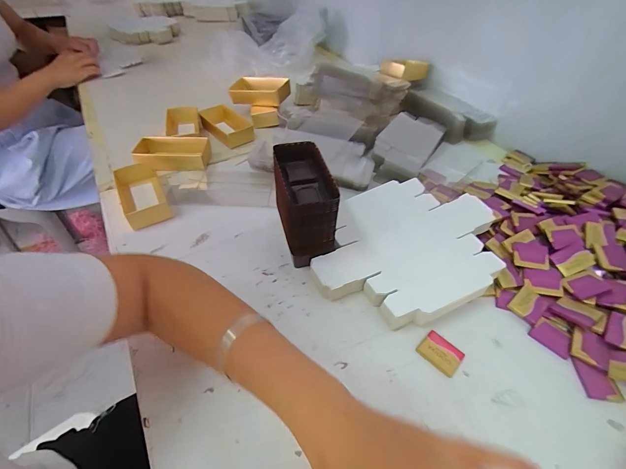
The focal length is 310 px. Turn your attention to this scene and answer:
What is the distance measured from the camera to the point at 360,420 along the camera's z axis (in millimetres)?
201

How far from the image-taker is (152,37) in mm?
1027

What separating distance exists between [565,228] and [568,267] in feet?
0.190

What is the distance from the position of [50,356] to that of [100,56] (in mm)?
897

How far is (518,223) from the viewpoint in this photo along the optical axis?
1.414 ft

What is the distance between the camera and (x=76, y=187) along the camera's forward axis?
0.868m

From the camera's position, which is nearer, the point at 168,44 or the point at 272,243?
the point at 272,243

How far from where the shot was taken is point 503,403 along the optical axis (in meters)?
0.301

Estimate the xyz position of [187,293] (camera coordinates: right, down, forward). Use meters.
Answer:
(-0.109, 0.052, 0.273)

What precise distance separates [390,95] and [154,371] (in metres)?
0.592

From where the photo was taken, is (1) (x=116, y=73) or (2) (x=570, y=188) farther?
(1) (x=116, y=73)

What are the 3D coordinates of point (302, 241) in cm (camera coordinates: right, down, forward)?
(-1.2, 0.8, 36.5)

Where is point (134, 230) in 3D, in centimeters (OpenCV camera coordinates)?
(-24.9, -0.6, 43.9)

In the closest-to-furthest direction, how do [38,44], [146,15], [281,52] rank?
[281,52] < [38,44] < [146,15]

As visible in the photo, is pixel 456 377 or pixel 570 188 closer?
pixel 456 377

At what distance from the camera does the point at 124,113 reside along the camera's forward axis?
0.761 metres

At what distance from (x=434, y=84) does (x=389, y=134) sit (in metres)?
0.278

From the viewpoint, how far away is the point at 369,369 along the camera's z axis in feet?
1.051

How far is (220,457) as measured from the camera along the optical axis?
0.870 ft

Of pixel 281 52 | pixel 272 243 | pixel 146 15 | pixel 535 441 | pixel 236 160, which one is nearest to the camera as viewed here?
pixel 535 441

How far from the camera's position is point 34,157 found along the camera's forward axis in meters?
0.844

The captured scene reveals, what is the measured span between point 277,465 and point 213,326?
0.128 meters

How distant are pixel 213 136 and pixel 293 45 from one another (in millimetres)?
417
